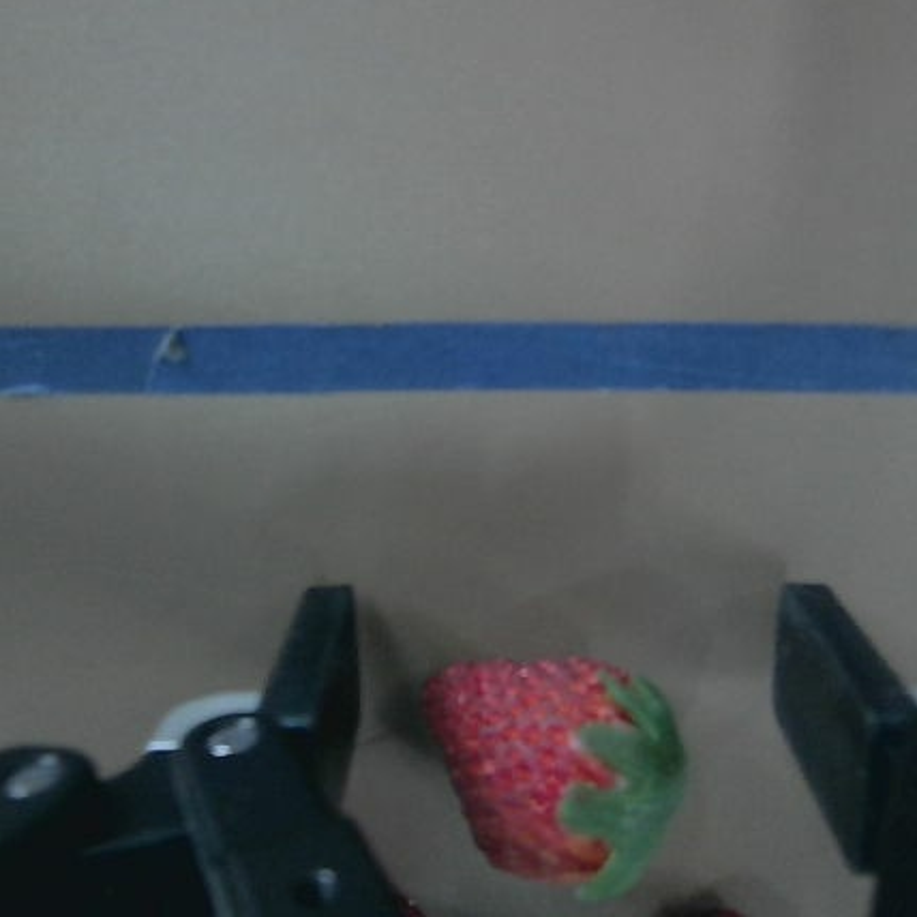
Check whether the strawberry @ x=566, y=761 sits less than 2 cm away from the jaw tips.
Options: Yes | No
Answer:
No
